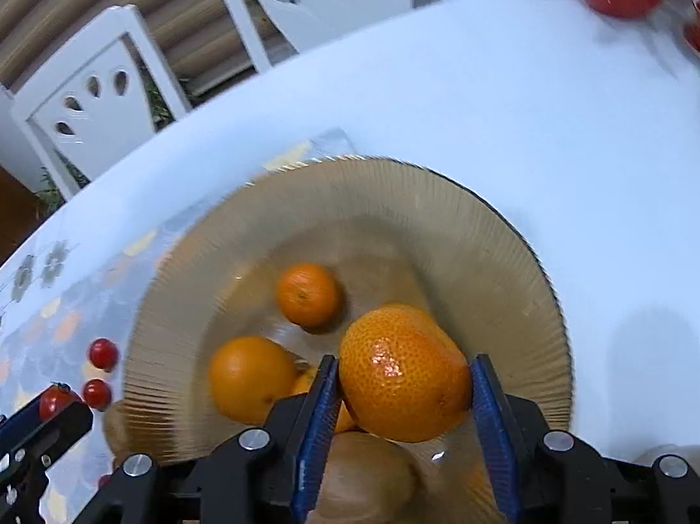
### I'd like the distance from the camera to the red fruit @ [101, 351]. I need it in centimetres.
28.7 cm

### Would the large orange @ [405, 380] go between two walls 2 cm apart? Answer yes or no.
No

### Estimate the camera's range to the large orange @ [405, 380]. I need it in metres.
0.106 m

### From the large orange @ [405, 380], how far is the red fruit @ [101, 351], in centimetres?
33.5 cm

